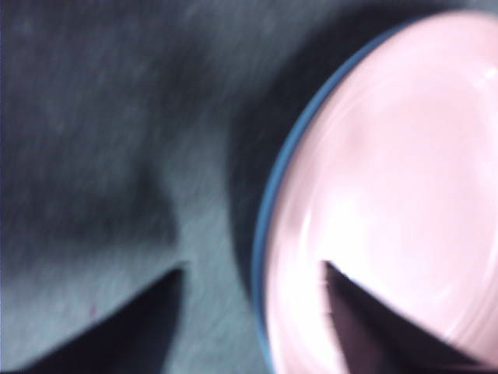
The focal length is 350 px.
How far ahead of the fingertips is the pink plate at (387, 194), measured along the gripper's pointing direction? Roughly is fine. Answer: 2 in
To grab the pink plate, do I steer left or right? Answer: Right
